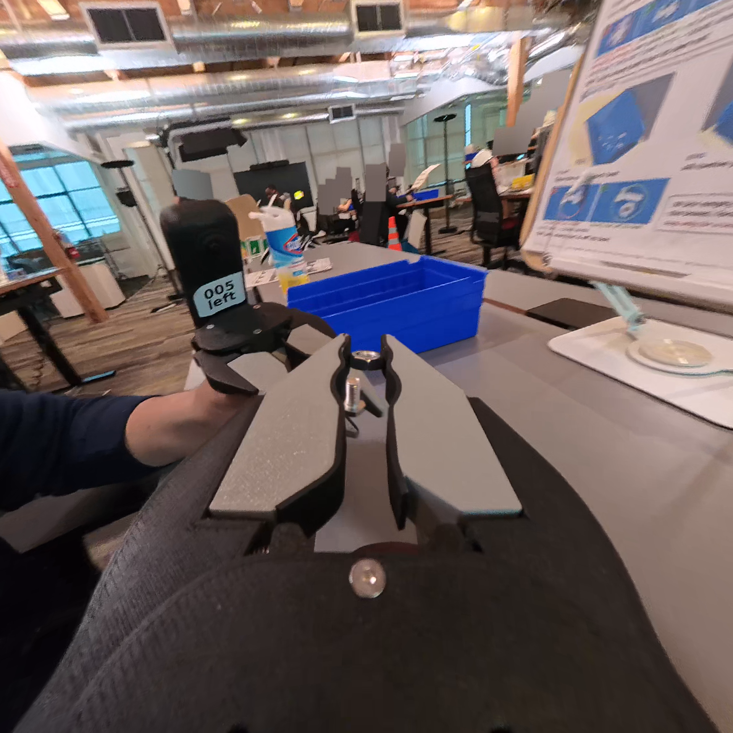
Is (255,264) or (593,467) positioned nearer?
(593,467)

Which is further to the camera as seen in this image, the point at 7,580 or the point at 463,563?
the point at 7,580

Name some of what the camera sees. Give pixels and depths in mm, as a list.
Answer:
- nut (365, 358): 132 mm

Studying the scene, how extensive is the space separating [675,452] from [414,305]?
0.302 m

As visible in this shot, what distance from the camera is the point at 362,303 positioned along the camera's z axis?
619 mm

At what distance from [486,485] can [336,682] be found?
1.76 inches

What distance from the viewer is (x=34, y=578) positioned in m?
0.280

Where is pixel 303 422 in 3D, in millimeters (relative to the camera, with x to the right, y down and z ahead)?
(-17, 16, 85)

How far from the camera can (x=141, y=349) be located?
10.106ft

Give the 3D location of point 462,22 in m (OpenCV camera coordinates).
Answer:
(1.280, -4.566, 4.084)

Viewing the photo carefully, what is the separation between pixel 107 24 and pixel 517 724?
4.954 m

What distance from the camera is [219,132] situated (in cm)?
136.5

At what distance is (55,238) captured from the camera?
12.510 feet

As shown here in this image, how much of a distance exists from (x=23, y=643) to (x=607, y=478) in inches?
18.72

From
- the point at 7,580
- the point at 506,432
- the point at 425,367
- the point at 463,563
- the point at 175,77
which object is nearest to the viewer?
the point at 463,563

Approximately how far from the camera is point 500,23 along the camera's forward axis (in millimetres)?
4261

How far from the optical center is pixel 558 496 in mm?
67

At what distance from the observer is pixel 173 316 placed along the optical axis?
4.042 metres
